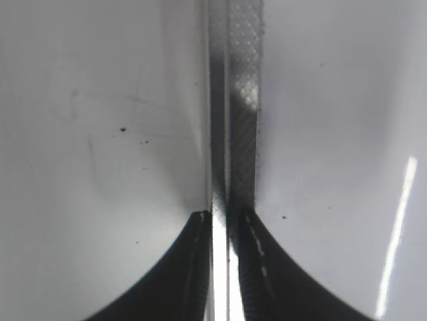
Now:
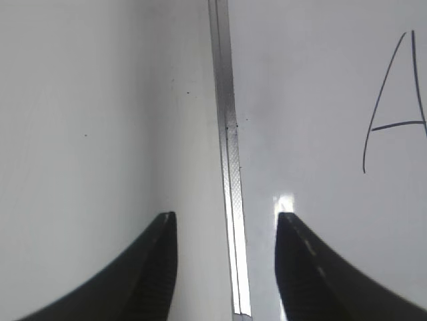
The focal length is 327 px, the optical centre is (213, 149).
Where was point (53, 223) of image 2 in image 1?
out of view
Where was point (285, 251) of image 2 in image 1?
on the gripper
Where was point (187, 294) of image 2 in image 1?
out of view
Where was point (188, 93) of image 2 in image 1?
[122, 134]
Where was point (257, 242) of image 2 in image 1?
out of view
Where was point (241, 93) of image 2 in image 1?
[275, 145]
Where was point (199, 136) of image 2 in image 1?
[154, 238]
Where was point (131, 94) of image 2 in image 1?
out of view
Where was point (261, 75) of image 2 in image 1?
[339, 98]
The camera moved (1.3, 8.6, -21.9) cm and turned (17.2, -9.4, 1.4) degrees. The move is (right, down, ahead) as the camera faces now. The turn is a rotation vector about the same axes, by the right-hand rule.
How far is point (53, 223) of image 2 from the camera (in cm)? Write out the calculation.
Same point in image 1: out of view, so can't triangulate
Depth ≈ 35.4 cm
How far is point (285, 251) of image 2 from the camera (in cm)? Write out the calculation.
Same point in image 1: it moves with the camera, so can't triangulate
Depth ≈ 9.9 cm
